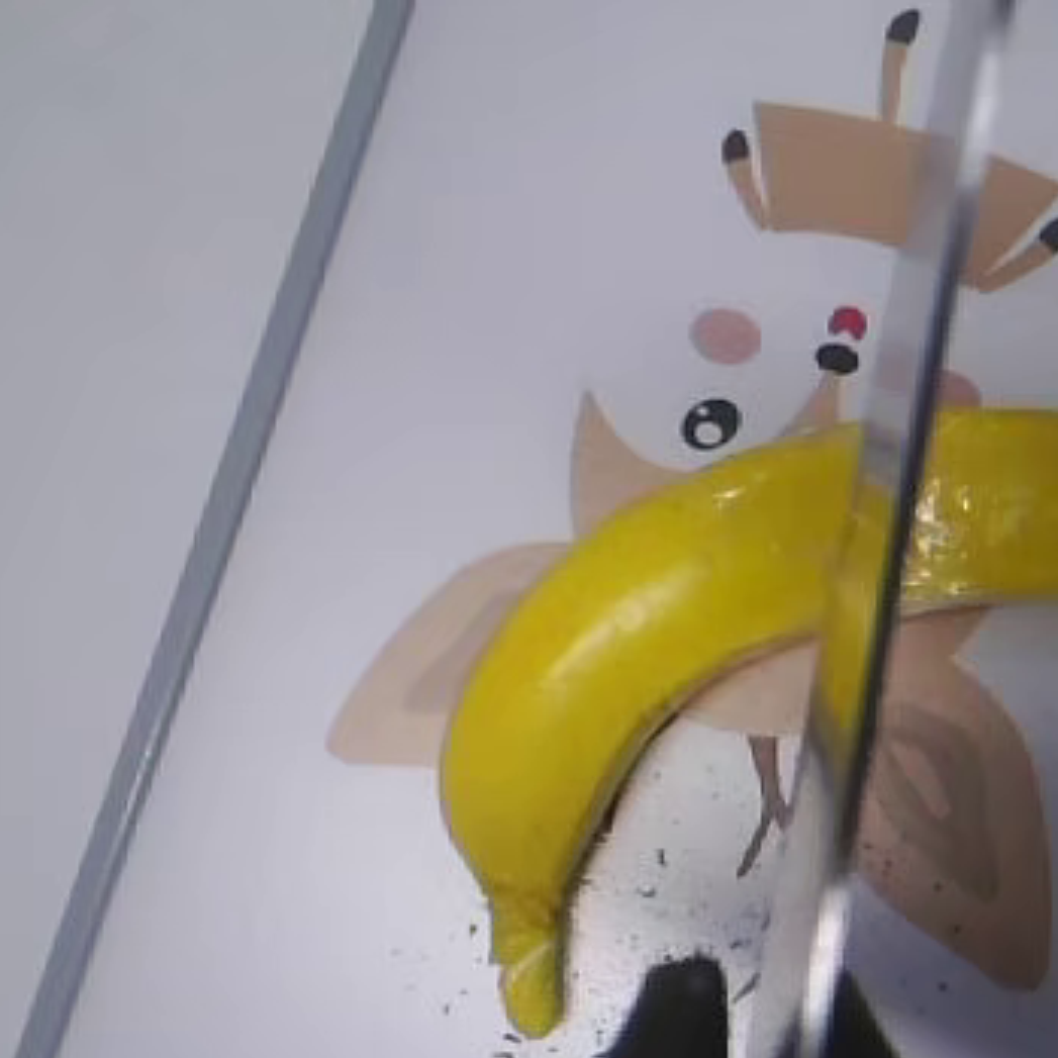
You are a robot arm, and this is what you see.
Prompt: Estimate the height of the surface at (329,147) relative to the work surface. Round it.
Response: Around 0cm

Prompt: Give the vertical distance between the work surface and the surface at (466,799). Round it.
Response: Around 3cm

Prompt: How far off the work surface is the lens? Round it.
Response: Around 28cm

